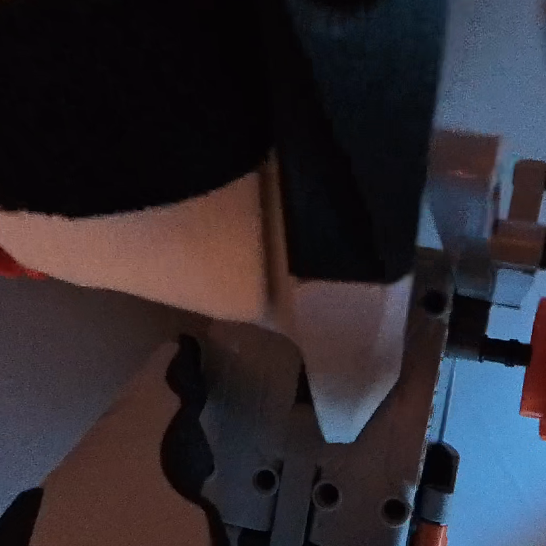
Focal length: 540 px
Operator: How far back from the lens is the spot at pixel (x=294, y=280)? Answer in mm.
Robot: 69 mm.
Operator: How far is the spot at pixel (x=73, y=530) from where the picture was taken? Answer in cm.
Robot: 8.2 cm.
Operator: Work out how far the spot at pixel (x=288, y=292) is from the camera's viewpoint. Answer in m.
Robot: 0.078 m.
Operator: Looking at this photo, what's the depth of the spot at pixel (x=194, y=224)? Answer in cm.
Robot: 7.6 cm.
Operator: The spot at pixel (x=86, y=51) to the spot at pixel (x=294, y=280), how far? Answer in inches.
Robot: 1.1 in.
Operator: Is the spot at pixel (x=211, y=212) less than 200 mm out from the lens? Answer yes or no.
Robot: Yes.
